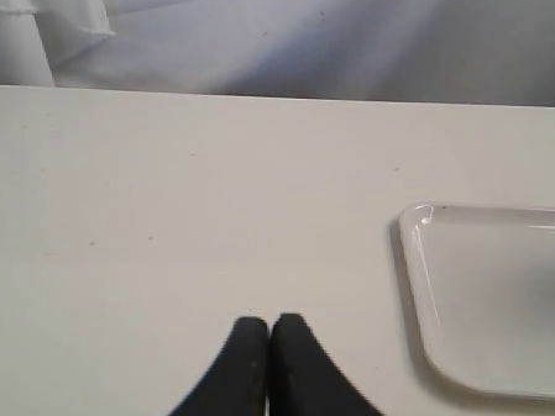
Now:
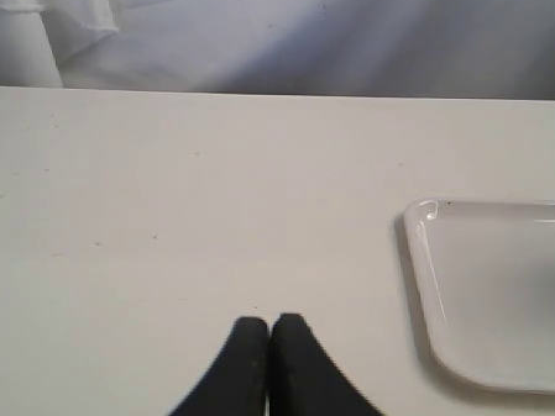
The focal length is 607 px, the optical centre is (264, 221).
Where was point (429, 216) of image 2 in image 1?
[424, 220]
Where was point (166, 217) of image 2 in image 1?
[160, 219]
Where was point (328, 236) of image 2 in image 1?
[322, 240]
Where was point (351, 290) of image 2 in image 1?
[345, 294]
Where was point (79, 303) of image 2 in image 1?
[71, 303]
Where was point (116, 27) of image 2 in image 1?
[112, 31]
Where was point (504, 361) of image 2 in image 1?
[498, 366]
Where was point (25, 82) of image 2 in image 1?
[18, 81]
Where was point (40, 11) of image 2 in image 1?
[33, 13]
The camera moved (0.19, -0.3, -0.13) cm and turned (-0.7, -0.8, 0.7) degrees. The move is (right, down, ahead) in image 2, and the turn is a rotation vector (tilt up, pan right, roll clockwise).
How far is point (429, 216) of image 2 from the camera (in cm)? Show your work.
In image 1: (424, 220)
Lens distortion: small
Without the rotation = (424, 220) rotated by (0.7, 0.8, -0.7) degrees = (433, 211)
Parallax in y = 211 - 216 = -5 px, too small to triangulate
Estimated depth ≈ 47.3 cm
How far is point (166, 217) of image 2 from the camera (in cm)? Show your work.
In image 1: (160, 219)
Lens distortion: small
Without the rotation = (160, 219) rotated by (0.7, 0.8, -0.7) degrees = (169, 213)
Parallax in y = 213 - 217 = -4 px, too small to triangulate
Estimated depth ≈ 48.1 cm
